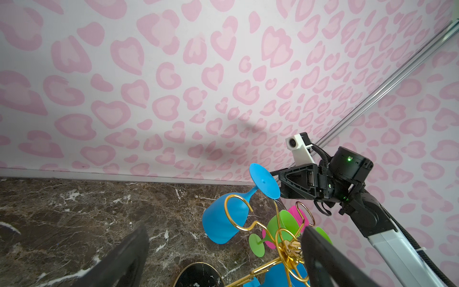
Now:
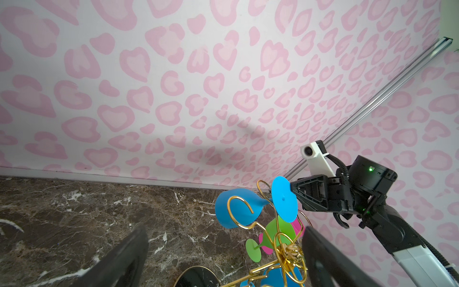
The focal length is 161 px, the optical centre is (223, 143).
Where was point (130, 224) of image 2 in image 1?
[130, 223]
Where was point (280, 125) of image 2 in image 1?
[282, 118]
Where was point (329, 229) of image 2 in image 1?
[334, 222]
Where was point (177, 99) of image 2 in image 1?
[174, 92]
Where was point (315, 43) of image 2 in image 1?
[320, 28]
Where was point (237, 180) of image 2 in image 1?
[239, 175]
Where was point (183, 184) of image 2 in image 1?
[185, 180]
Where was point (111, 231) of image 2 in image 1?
[110, 230]
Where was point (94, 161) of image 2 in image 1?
[91, 159]
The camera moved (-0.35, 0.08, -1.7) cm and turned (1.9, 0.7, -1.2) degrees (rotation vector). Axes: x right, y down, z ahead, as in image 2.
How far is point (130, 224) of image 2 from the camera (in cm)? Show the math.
In image 1: (130, 223)
Lens distortion: small, but non-square pixels can throw off triangulation
Depth by eye: about 41.7 cm
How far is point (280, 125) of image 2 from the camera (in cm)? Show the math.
In image 1: (282, 118)
Lens distortion: small
With the camera's turn undone = (282, 118) rotated by (-1.9, -0.7, 1.2) degrees = (280, 125)
Parallax in x = 280 - 280 = 0 px, too small to triangulate
Depth by eye: about 64.5 cm
